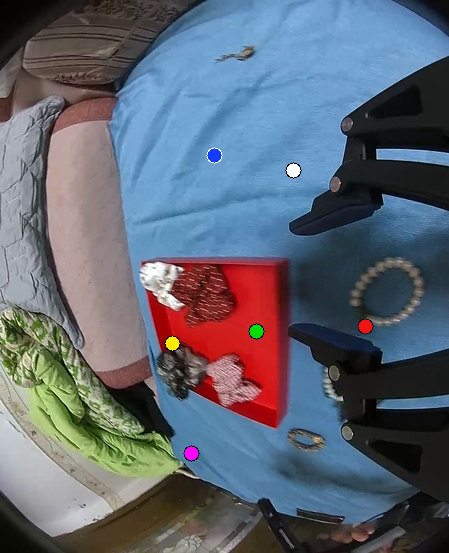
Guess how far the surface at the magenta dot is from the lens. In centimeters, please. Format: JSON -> {"result_cm": 51.5}
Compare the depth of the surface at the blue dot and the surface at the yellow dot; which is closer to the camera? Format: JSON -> {"result": "surface at the blue dot"}
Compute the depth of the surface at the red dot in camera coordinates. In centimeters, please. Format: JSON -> {"result_cm": 18.0}
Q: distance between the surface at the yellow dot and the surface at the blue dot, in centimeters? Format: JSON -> {"result_cm": 32.5}
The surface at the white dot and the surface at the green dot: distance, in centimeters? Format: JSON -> {"result_cm": 19.1}
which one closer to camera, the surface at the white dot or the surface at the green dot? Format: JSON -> {"result": "surface at the white dot"}
